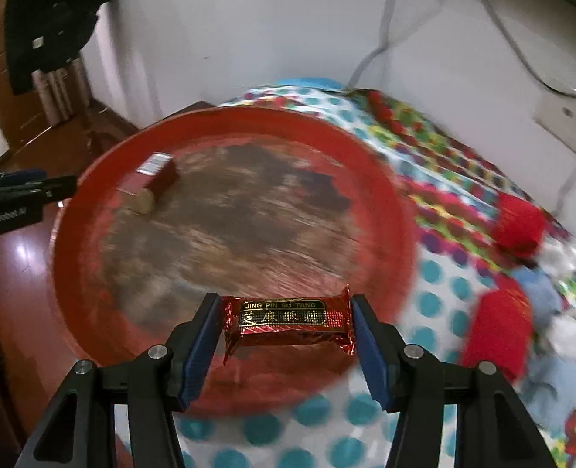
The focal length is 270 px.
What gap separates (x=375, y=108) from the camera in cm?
36.2

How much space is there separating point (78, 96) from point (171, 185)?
47.25 inches

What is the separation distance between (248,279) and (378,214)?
13.3cm

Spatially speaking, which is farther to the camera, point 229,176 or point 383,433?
point 229,176

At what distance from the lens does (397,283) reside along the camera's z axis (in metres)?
0.167

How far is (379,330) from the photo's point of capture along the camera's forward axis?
85 mm

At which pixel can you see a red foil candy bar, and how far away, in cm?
[288,321], 10.6 cm

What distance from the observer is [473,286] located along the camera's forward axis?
205 millimetres

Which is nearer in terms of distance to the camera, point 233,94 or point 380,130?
point 380,130

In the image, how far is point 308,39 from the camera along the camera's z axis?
397 mm

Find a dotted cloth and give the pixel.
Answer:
(294,462)

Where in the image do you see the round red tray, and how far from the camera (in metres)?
[80,196], 0.214 metres

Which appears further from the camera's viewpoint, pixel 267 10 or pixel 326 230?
pixel 267 10

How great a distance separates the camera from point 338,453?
0.127 meters

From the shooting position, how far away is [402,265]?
0.176m

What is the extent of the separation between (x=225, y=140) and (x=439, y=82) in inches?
12.80

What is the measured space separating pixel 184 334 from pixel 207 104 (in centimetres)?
76.5

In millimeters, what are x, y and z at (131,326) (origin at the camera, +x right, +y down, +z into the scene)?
(-118, 71, 171)

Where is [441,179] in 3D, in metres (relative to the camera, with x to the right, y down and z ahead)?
(0.190, -0.067, 0.290)

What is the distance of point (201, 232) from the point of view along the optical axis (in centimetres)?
23.1
